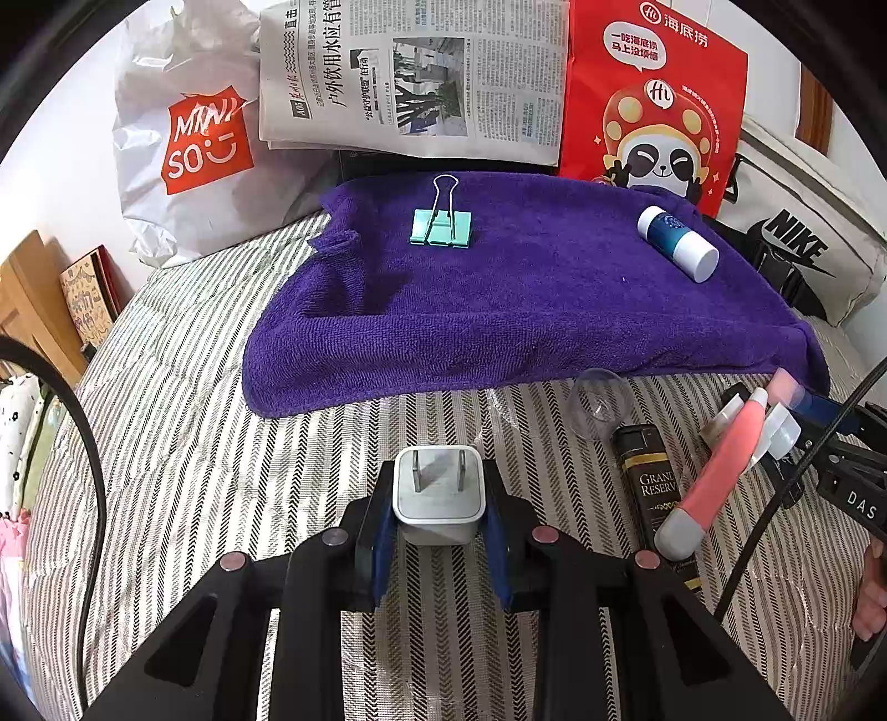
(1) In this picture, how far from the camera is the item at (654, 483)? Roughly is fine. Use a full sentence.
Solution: The distance from the camera to the item at (654, 483) is 110 mm.
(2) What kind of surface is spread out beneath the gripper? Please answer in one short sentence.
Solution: It is a quilted fabric cover with dark and light stripes.
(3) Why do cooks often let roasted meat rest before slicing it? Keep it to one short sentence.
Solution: Resting helps the meat keep more of its juices when it is cut.
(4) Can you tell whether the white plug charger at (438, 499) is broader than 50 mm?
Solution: No.
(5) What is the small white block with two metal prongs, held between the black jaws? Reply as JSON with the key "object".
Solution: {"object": "plug charger"}
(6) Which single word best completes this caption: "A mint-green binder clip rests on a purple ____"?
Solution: Towel
